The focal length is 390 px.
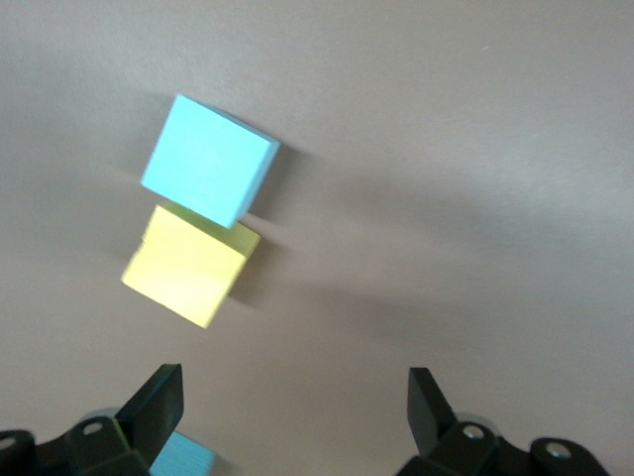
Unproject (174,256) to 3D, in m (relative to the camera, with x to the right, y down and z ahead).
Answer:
(-0.093, 0.009, 0.245)

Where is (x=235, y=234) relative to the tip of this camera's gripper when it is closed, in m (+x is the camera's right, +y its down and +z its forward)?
(-0.049, -0.068, 0.105)

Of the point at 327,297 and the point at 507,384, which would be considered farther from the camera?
the point at 507,384

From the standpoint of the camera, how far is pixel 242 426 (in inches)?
13.67

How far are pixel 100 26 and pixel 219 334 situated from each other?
0.802ft

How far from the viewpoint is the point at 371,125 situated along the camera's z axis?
0.918ft

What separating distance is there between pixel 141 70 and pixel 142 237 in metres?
0.123

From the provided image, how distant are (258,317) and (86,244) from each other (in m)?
0.148

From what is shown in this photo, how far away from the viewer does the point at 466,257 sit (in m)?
0.306

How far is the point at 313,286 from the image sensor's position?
1.023ft

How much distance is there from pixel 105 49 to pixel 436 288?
0.303 meters

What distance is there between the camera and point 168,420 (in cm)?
13.7

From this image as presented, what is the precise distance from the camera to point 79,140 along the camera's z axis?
11.13 inches

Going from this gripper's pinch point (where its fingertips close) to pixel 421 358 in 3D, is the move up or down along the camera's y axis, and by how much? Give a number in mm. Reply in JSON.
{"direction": "down", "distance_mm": 37}

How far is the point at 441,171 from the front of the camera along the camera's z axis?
0.946 feet

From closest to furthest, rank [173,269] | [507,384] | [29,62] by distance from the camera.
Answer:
[173,269] → [29,62] → [507,384]

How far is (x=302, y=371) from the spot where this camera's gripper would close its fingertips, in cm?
17.5

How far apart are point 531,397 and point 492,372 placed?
0.150 ft

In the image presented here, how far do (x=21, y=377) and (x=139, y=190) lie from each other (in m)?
0.206

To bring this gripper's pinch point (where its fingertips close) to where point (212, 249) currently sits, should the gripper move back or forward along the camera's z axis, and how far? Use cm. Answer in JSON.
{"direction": "forward", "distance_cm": 7.9}

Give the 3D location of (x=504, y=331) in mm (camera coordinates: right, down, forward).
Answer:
(156, 75, 322)

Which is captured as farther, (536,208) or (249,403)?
(249,403)

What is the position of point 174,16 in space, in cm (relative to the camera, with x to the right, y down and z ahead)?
(-10.0, -15.5, 26.2)

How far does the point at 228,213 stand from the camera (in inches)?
9.29

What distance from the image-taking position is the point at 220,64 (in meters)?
0.270

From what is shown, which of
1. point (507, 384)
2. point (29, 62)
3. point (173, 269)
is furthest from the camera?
point (507, 384)

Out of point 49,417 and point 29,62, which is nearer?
point 29,62
